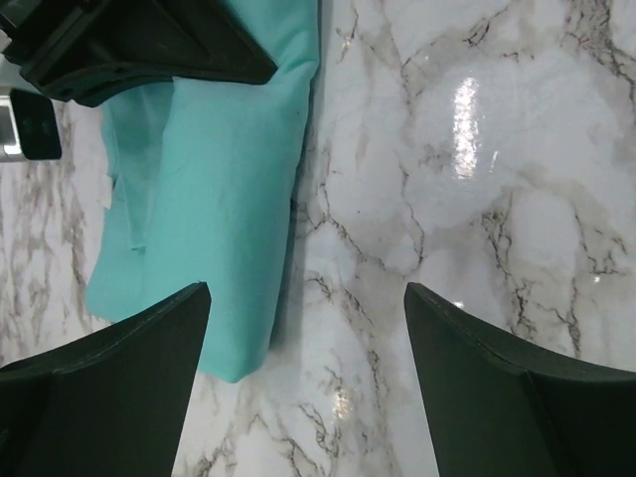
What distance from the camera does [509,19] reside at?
0.590ft

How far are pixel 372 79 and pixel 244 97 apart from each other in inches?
2.78

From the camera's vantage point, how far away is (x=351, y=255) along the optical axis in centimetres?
22.0

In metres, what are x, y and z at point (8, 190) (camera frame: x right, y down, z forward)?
(-0.343, -0.058, 0.423)

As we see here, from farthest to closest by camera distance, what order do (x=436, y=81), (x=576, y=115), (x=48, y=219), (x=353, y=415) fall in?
(x=48, y=219) > (x=353, y=415) > (x=436, y=81) > (x=576, y=115)

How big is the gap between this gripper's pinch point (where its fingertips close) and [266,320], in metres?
0.072

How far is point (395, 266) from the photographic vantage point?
0.680 ft

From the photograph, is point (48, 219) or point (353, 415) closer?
point (353, 415)

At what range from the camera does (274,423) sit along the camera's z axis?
24.6 centimetres

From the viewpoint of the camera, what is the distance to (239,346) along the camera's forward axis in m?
0.201

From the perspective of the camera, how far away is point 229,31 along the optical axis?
20.9 cm

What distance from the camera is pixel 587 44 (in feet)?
0.541

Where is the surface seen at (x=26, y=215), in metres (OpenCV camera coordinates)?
(-0.309, -0.029, 0.404)

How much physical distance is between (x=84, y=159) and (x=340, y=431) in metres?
0.318

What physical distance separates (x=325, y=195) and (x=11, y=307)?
403 mm

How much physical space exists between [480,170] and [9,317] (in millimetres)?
495

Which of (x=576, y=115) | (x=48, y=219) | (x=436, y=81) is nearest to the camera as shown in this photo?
(x=576, y=115)

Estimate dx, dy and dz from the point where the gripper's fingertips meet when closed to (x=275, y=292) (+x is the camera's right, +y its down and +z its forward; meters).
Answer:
(-0.019, 0.009, 0.070)

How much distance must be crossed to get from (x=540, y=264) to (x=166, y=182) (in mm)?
191

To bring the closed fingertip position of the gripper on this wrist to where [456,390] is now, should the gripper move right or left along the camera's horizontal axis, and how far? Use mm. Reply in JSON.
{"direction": "right", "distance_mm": 39}

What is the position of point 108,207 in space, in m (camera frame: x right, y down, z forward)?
(-0.182, -0.031, 0.331)

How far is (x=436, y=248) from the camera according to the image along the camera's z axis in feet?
0.645

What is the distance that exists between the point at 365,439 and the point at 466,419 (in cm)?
14.6

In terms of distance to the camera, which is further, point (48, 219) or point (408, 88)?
point (48, 219)

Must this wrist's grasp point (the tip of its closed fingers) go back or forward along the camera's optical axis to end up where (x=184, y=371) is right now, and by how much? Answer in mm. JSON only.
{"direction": "back", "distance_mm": 25}

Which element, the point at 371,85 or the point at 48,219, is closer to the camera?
the point at 371,85

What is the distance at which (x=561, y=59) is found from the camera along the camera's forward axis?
0.170 meters
